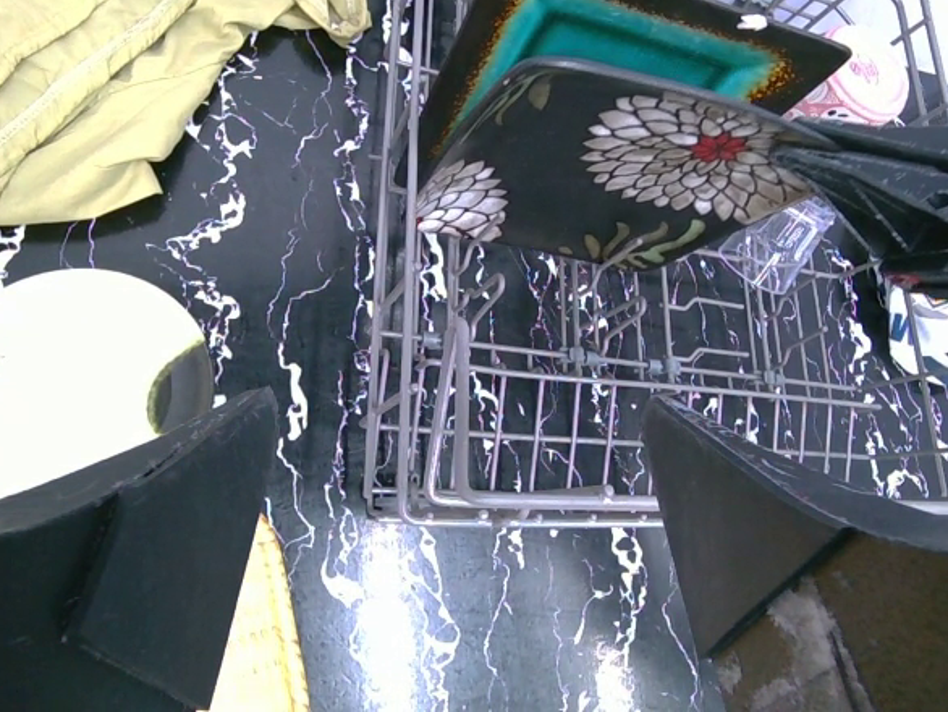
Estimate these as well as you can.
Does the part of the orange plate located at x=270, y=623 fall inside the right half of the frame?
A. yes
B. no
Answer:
B.
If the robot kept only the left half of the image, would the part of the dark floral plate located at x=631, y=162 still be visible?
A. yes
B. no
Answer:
B.
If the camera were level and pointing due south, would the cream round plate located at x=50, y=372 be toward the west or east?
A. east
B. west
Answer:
A.
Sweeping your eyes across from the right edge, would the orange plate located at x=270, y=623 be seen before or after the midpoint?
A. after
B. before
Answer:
A.
